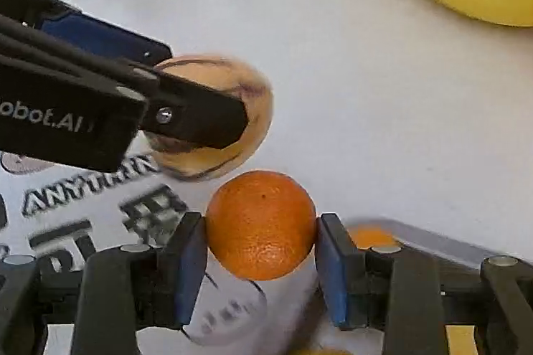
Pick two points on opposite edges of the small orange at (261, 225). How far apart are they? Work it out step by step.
Real span ≈ 2.8 cm
Endpoints: (261, 171), (261, 280)
Span in pixels = 280 - 171 = 109 px
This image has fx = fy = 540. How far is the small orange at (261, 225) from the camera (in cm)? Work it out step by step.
Distance = focal length · real span / span in pixels = 540 · 2.8 / 109 = 13.9 cm
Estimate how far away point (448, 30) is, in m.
0.379
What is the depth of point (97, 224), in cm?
24.7
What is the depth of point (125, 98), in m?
0.116
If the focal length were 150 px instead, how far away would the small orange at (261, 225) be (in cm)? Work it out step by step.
Distance = focal length · real span / span in pixels = 150 · 2.8 / 109 = 3.9 cm
